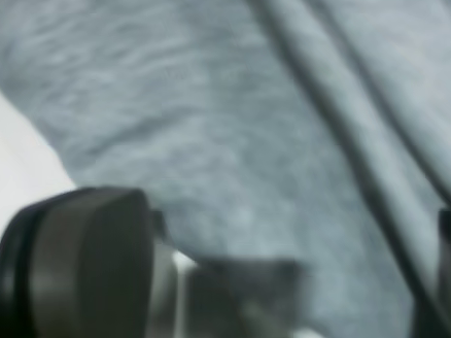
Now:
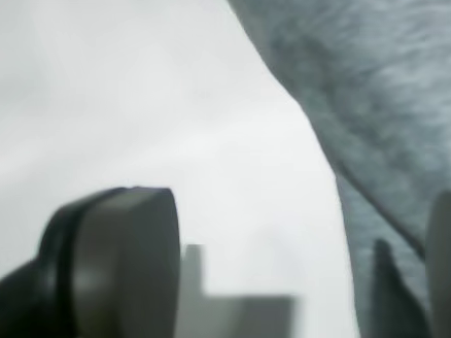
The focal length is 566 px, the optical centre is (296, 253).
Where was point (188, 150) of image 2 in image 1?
out of view
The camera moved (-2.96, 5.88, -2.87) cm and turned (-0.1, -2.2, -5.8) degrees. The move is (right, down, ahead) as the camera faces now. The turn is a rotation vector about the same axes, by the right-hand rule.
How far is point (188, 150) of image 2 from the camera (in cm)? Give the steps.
In image 1: out of view, so can't triangulate
Depth ≈ 19.2 cm
